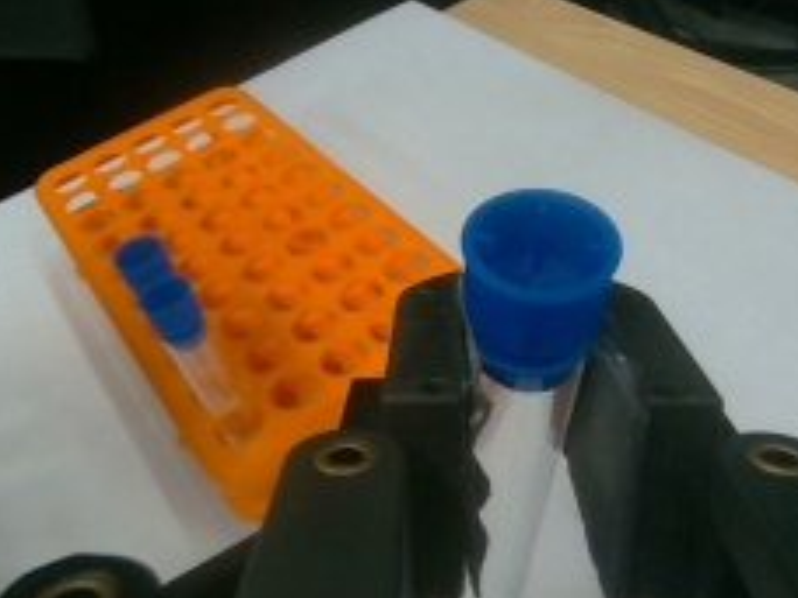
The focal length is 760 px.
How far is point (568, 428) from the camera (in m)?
0.094
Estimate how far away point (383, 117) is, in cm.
48.0
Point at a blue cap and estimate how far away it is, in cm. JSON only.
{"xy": [169, 302], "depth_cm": 22.6}
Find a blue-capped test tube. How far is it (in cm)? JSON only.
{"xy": [530, 340], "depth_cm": 7.7}
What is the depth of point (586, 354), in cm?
8.4
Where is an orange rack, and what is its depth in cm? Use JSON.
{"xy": [299, 257], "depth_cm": 32.8}
